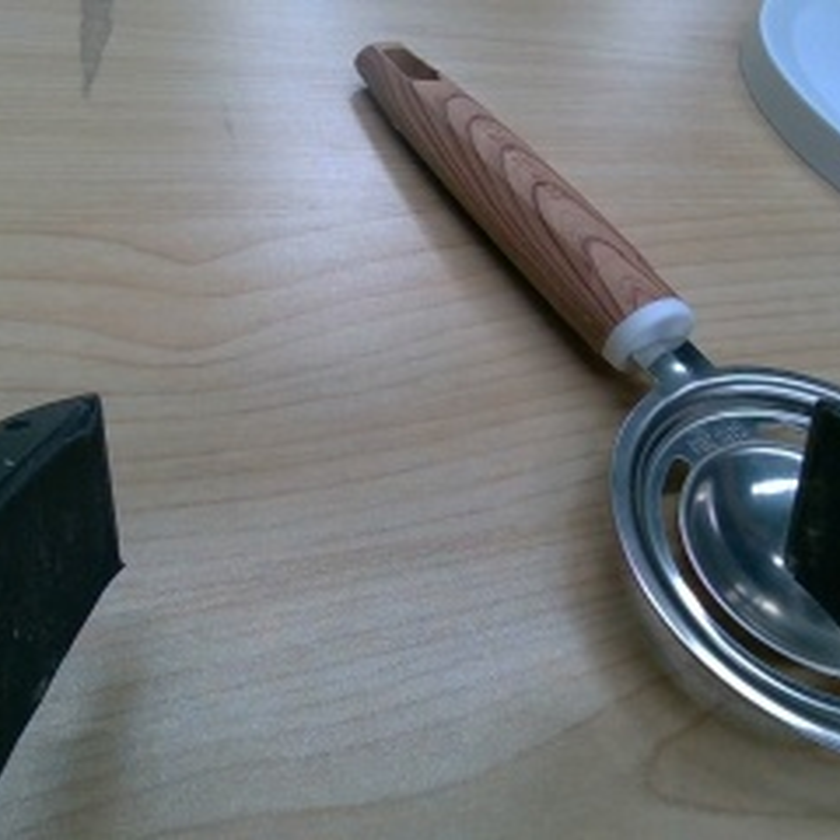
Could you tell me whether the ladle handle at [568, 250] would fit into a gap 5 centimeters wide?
yes
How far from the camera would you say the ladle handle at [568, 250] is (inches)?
6.1 inches
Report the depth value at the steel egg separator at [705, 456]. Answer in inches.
5.4 inches
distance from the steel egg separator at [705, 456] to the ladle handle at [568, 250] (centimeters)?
4.9 centimeters
